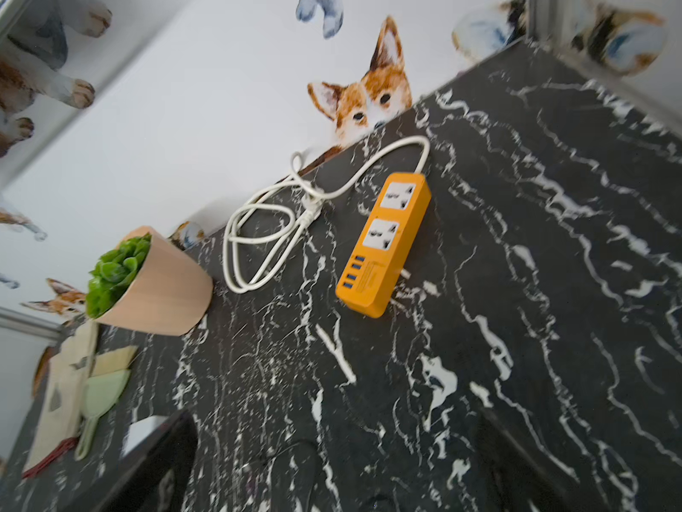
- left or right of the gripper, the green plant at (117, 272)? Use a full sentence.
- Relative to the end effector, the green plant at (117, 272) falls on the left.
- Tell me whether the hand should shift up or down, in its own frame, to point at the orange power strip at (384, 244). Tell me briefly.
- Move down.
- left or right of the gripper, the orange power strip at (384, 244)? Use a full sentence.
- Relative to the end effector, the orange power strip at (384, 244) falls on the right.
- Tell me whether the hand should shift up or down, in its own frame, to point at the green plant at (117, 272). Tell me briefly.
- You'd move down.
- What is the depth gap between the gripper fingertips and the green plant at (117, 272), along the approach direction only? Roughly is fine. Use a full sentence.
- Measured along the approach axis, the fingertips are short of the green plant at (117, 272) by 24 cm.
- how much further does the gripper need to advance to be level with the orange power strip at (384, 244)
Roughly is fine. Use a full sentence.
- The axial distance from the jaws to the orange power strip at (384, 244) is 22 cm.
